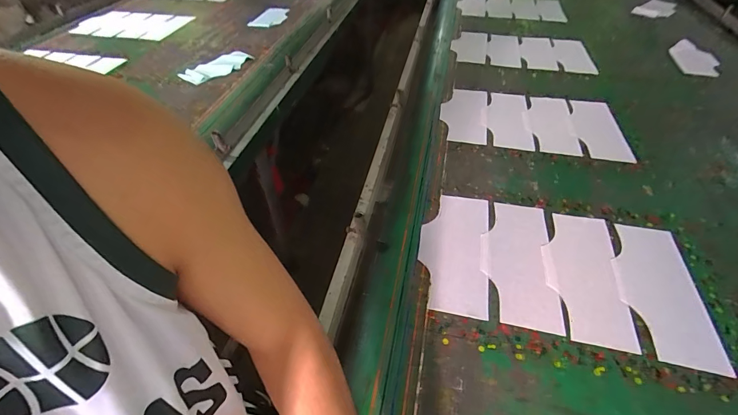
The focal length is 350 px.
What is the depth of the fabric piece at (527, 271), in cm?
69.7
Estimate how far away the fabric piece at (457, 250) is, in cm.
71.0
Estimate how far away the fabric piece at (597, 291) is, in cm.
66.8
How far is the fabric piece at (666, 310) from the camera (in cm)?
64.6
